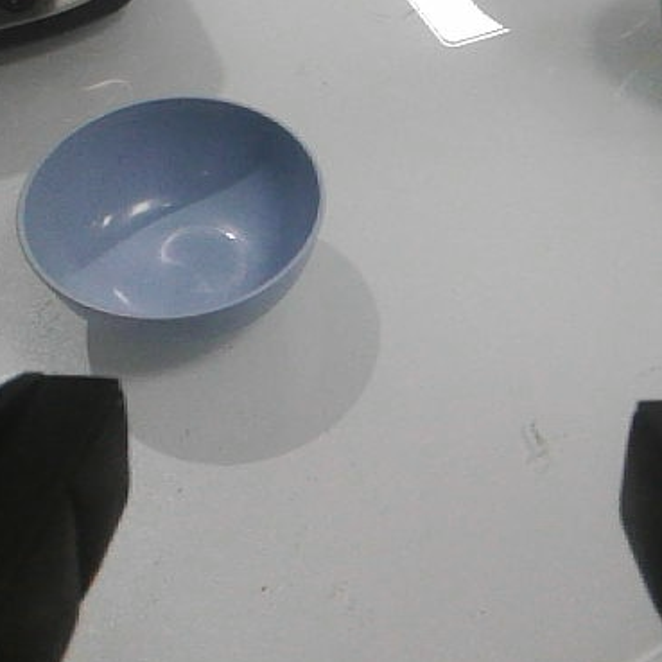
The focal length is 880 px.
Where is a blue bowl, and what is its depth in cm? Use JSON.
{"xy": [173, 212], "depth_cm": 45.4}
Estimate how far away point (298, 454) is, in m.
0.38
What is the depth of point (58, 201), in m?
0.41
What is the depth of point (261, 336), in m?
0.42
